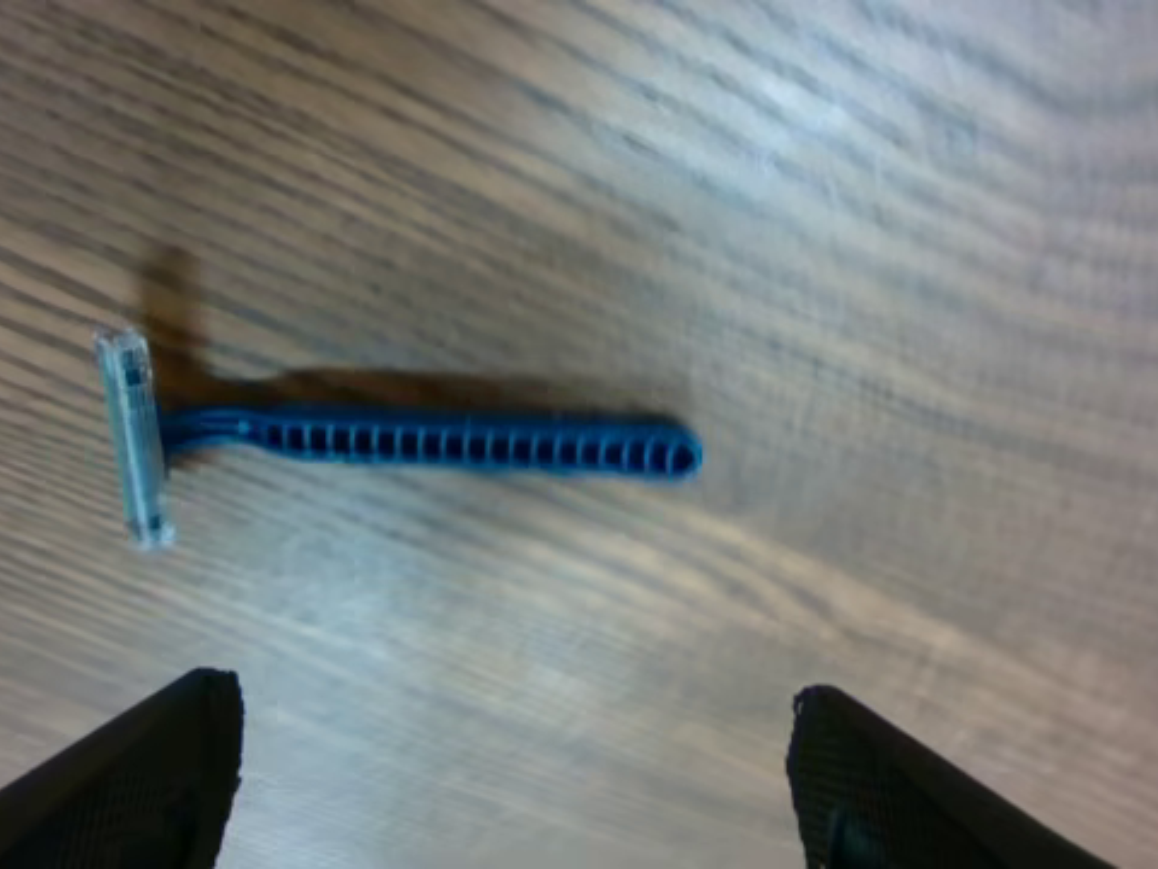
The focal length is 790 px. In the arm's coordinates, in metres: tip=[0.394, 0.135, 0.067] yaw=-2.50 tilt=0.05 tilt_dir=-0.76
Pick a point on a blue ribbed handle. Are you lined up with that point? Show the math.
Blue ribbed handle: pixel (478, 442)
Where the gripper would land: (511, 465)
Gap right in the picture ≈ -0.006 m
Gap up in the picture ≈ 0.005 m
Picture right, in the arm's axes = (cos(yaw), sin(yaw)) = (cos(-2.50), sin(-2.50)) = (-0.801, -0.598)
Picture up, in the arm's axes = (-sin(yaw), cos(yaw)) = (0.598, -0.801)
Move = gap right · picture right + gap up · picture up = -0.006 · (-0.801, -0.598) + 0.005 · (0.598, -0.801) = (0.008, 0.000) m
Target = tip + move = (0.394, 0.135) + (0.008, 0.000) = (0.402, 0.135) m
Distance to move = √(0.008² + 0.000²) = 0.008 m
Lined up (within 0.02 m)? 0.008 < 0.02, so yes
